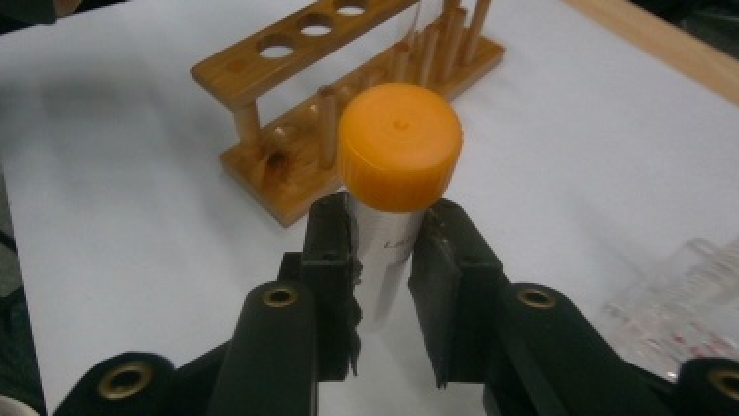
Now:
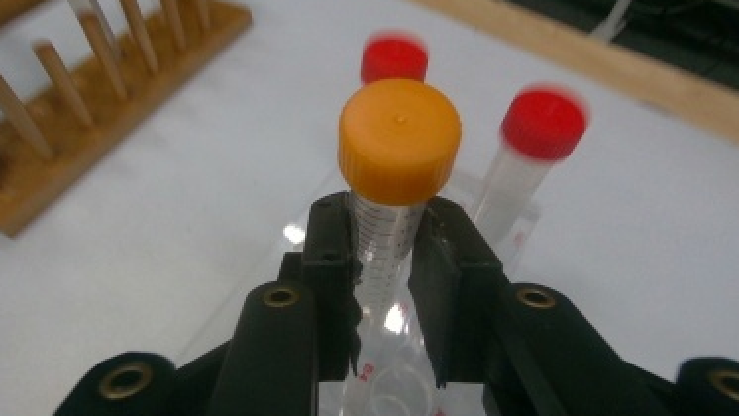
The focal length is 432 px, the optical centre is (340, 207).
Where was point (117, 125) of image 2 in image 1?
hidden
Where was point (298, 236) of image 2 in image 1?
hidden
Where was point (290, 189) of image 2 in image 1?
[538, 247]
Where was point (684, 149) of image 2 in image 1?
out of view
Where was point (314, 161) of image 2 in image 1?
[562, 223]
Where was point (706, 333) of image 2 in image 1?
out of view
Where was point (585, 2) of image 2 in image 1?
out of view
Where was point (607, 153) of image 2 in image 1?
out of view
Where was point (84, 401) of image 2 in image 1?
on the gripper
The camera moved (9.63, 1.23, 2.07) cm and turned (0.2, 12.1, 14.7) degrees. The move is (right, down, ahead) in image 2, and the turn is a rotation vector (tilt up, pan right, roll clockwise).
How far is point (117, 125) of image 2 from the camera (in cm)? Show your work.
Match in image 1: hidden, so can't triangulate
Estimated depth ~ 27.0 cm
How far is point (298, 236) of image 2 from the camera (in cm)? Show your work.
Match in image 1: hidden, so can't triangulate
Estimated depth ~ 23.8 cm
